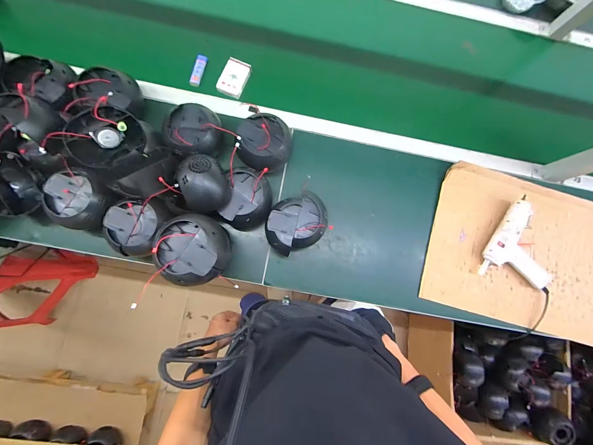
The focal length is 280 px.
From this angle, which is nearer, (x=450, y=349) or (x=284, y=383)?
(x=284, y=383)

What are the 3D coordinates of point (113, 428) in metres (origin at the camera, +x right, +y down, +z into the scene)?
(-0.713, 0.805, 1.086)

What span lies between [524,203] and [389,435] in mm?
669

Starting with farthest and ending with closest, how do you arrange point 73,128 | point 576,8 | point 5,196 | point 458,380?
1. point 458,380
2. point 576,8
3. point 5,196
4. point 73,128

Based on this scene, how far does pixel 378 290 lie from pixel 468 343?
779mm

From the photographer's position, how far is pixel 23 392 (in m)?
1.126

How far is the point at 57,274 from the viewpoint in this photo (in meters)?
1.124

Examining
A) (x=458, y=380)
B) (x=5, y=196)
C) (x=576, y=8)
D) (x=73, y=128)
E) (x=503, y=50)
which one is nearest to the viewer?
(x=73, y=128)

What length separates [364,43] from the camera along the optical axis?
1028 mm

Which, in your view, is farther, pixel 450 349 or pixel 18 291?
pixel 18 291

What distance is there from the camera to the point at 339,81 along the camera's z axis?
111.8 cm

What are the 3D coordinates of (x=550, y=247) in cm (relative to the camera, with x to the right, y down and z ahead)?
(63.9, 6.2, 70.1)

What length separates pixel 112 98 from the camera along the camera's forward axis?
58.2 centimetres

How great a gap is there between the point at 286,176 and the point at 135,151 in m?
0.332

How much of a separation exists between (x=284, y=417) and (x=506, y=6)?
114.5 centimetres

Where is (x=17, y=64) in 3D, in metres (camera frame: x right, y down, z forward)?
(-0.603, -0.341, 0.601)

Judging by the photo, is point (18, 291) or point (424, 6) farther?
point (18, 291)

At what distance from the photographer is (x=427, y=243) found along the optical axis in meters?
0.695

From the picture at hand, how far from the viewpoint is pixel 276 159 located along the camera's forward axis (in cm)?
62.9

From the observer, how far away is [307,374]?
33.8 centimetres

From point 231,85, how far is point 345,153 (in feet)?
1.093

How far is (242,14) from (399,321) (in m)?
1.451

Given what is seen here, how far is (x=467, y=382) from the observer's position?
103.0cm
